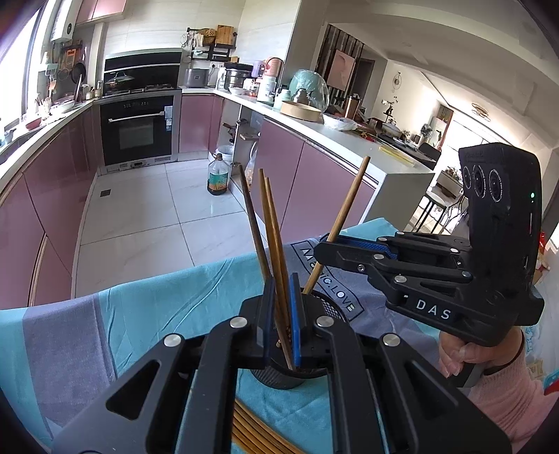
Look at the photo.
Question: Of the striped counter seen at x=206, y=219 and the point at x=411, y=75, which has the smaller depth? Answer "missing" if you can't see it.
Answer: missing

Question: What's the z-distance of the point at x=334, y=74 from the camera?
Answer: Its depth is about 2.75 meters.

